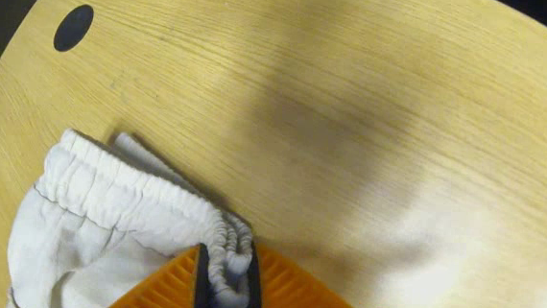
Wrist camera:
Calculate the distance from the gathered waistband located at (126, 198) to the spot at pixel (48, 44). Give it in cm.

22.6 cm

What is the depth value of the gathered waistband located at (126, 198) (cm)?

14.9 cm

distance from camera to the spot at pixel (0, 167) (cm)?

21.3 cm

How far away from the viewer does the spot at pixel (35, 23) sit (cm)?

24.7 cm

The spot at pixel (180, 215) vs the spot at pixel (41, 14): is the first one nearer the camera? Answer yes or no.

yes

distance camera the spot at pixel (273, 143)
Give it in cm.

16.1 cm

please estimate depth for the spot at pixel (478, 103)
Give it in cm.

13.8 cm

